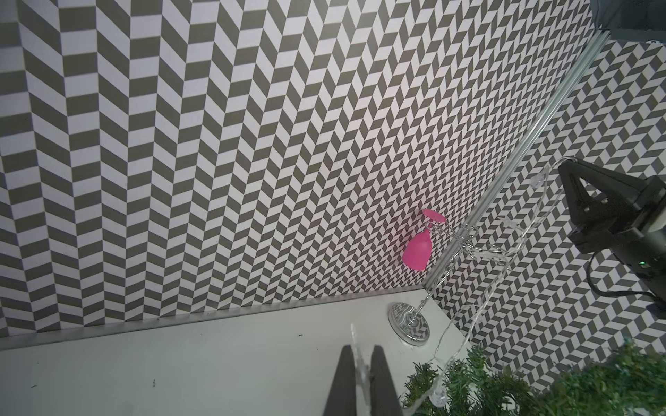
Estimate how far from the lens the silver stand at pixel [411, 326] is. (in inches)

28.9in.

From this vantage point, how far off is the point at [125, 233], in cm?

35.4cm.

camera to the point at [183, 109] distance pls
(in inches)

12.3in.

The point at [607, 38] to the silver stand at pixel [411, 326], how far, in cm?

96.0cm.

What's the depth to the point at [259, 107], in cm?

35.5cm.

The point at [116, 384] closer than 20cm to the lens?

Nope.

